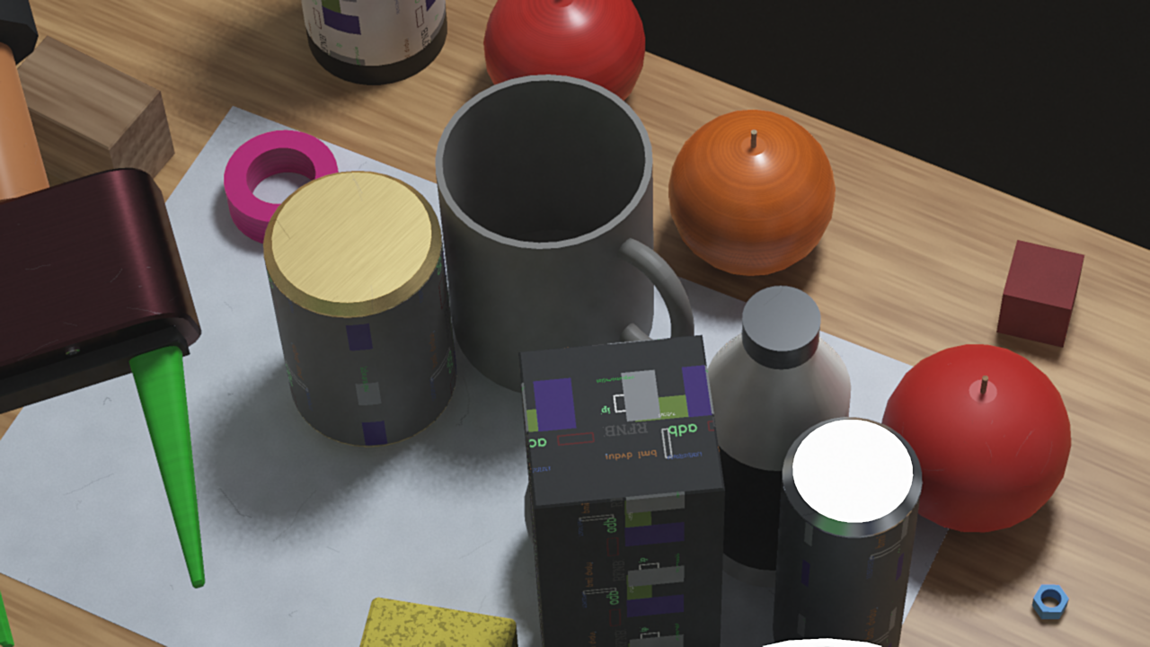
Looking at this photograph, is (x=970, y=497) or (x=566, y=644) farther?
(x=970, y=497)

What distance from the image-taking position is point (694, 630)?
1101mm

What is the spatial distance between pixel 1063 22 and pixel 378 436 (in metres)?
0.56

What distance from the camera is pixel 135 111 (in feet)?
4.34

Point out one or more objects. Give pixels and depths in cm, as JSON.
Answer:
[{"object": "block", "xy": [92, 114], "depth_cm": 132.1}, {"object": "can", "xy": [845, 534], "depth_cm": 109.5}]

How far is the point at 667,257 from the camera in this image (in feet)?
4.36

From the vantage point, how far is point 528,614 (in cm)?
122.7

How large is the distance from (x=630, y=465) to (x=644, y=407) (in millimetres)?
24

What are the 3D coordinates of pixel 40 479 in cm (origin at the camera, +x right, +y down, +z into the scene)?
(-23.3, 6.8, 127.1)

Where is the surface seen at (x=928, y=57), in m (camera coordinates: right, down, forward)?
(0.209, -0.157, 1.721)

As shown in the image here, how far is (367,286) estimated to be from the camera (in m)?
1.19

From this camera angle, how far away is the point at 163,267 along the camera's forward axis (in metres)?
0.99

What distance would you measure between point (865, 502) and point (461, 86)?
1.238 feet

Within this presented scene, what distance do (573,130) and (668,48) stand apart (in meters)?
0.58

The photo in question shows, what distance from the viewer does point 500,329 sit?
125.2 centimetres

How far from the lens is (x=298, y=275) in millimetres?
1193

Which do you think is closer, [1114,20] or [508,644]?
[508,644]

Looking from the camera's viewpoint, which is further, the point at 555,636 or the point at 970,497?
the point at 970,497
